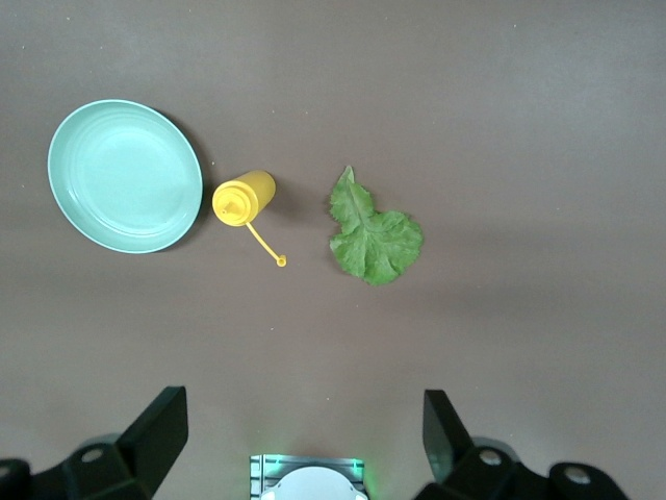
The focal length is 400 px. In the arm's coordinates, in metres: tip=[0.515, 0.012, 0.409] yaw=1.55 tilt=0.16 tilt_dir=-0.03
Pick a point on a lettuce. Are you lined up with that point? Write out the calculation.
Lettuce: pixel (373, 233)
Spot straight below the gripper: (324, 214)
Offset right in the image ≈ 0.067 m
Offset up in the image ≈ -0.026 m
Image right, in the arm's axes = (cos(yaw), sin(yaw)) = (cos(1.55), sin(1.55)) = (0.021, 1.000)
Image up, in the arm's axes = (-sin(yaw), cos(yaw)) = (-1.000, 0.021)
Move = offset right * image right + offset up * image up = 0.067 * (0.021, 1.000) + (-0.026) * (-1.000, 0.021) = (0.027, 0.066) m
New position = tip + move = (0.515, 0.012) + (0.027, 0.066) = (0.542, 0.078) m
Length of the move = sqrt(0.027^2 + 0.066^2) = 0.071 m
Lined up (within 0.02 m)? 0.071 >= 0.02, so no
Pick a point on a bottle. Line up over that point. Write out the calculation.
Bottle: pixel (241, 200)
Spot straight below the gripper: (324, 214)
Offset right in the image ≈ -0.079 m
Offset up in the image ≈ 0.043 m
Image right, in the arm's axes = (cos(yaw), sin(yaw)) = (cos(1.55), sin(1.55)) = (0.021, 1.000)
Image up, in the arm's axes = (-sin(yaw), cos(yaw)) = (-1.000, 0.021)
Move = offset right * image right + offset up * image up = -0.079 * (0.021, 1.000) + 0.043 * (-1.000, 0.021) = (-0.045, -0.078) m
New position = tip + move = (0.515, 0.012) + (-0.045, -0.078) = (0.470, -0.066) m
Length of the move = sqrt((-0.045)^2 + (-0.078)^2) = 0.090 m
Lined up before moving (within 0.02 m)? 0.090 >= 0.02, so no
